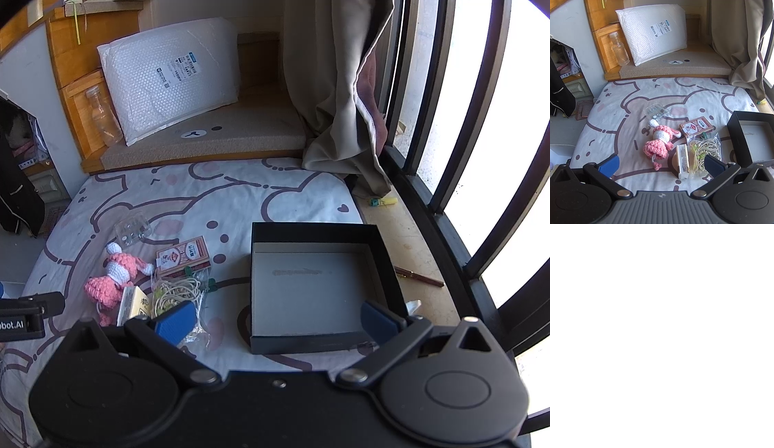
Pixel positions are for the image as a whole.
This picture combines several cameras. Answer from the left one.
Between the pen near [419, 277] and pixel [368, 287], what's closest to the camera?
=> It looks like pixel [368, 287] is nearer.
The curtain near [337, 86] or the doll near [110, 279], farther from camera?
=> Probably the curtain.
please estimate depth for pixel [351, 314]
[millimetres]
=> Pixel [351, 314] sits about 352 mm away.
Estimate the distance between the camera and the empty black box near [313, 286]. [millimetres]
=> About 381 mm from the camera.
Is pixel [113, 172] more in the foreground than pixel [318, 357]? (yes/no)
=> No
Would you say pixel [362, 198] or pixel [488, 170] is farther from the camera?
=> That's pixel [362, 198].
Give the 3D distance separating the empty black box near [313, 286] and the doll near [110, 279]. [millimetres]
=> Roughly 314 mm.
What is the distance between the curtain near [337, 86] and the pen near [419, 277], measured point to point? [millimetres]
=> 424 mm or so.
